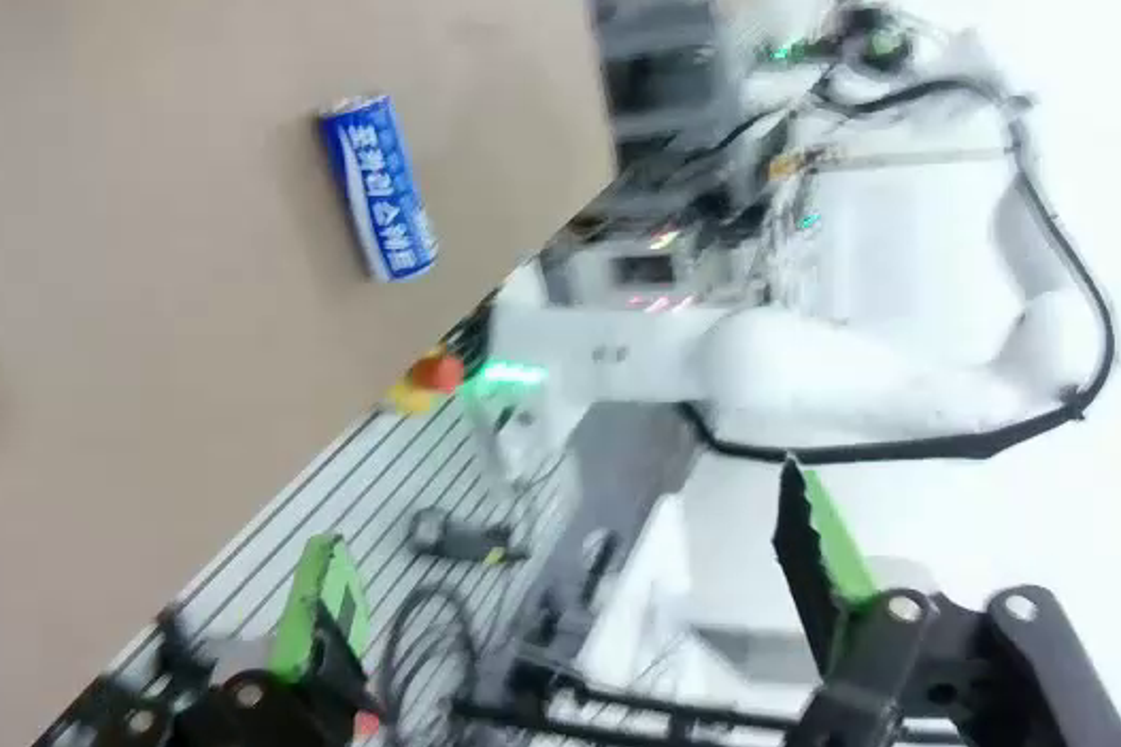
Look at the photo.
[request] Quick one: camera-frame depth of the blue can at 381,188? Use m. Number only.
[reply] 0.526
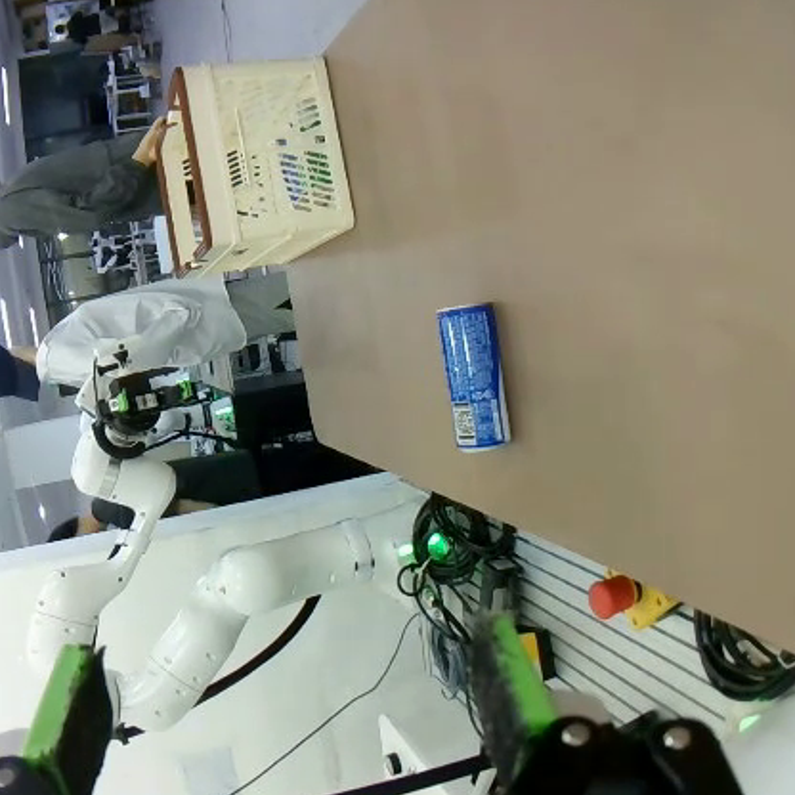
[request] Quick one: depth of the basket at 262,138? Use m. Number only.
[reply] 0.843
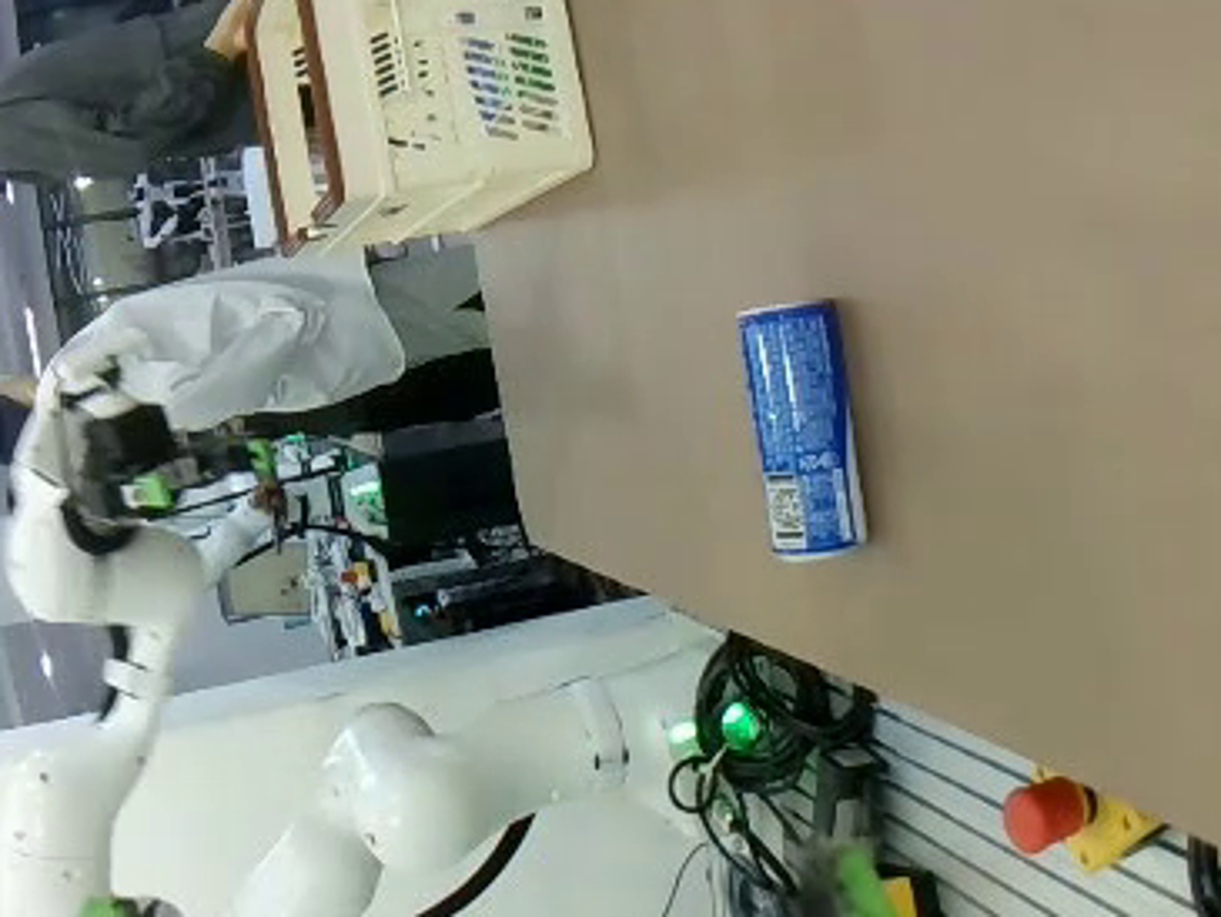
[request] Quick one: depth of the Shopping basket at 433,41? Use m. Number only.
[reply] 0.847
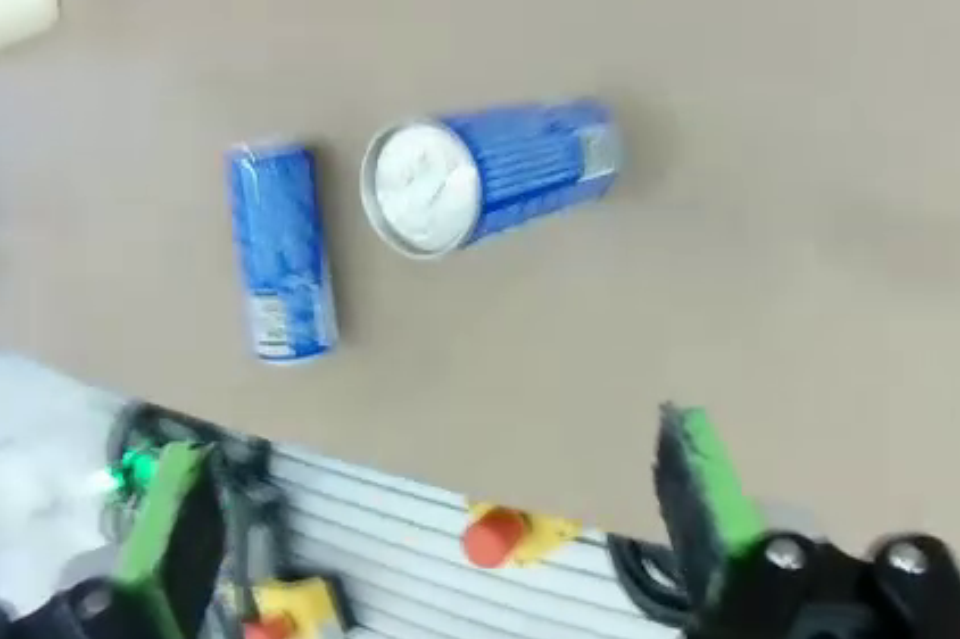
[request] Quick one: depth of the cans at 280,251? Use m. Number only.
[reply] 0.483
